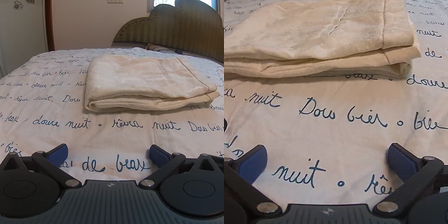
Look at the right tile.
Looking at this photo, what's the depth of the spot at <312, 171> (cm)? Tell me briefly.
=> The distance from the camera to the spot at <312, 171> is 14.0 cm.
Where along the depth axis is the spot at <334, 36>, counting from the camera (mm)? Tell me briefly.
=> The spot at <334, 36> is at a depth of 233 mm.
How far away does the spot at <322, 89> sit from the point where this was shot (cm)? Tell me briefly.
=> The distance from the camera to the spot at <322, 89> is 21.0 cm.
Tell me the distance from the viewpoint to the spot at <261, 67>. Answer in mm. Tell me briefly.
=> From the lens, the spot at <261, 67> is about 216 mm away.
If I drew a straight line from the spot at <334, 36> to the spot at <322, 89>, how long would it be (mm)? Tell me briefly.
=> The Euclidean distance from the spot at <334, 36> to the spot at <322, 89> measures 72 mm.
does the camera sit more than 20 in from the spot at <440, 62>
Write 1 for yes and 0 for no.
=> 0
